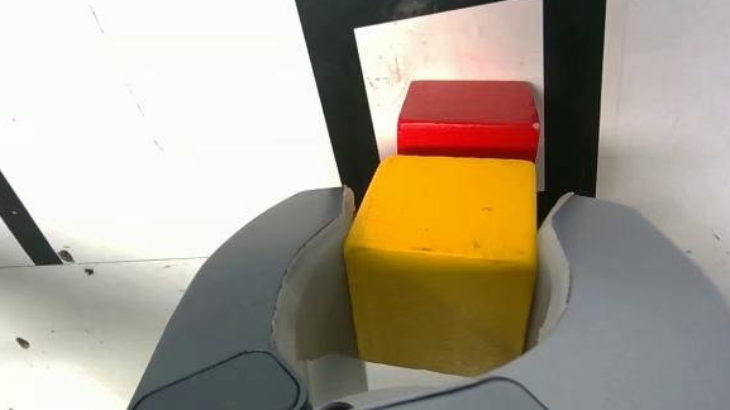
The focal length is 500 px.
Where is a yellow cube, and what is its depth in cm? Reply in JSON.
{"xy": [440, 249], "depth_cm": 10.3}
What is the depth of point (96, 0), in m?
0.181
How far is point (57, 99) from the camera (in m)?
0.210
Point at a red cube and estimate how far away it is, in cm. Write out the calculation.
Position in the image: (449, 118)
Edge pixels: (399, 114), (538, 122)
Size in pixels = √((538 − 399)² + (122 − 114)²) = 139 px
Physical size ≈ 3.9 cm
Distance from the camera = focal length × physical size ÷ size in pixels = 500 × 3.9 ÷ 139 = 14.0 cm
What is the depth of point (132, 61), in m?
0.192
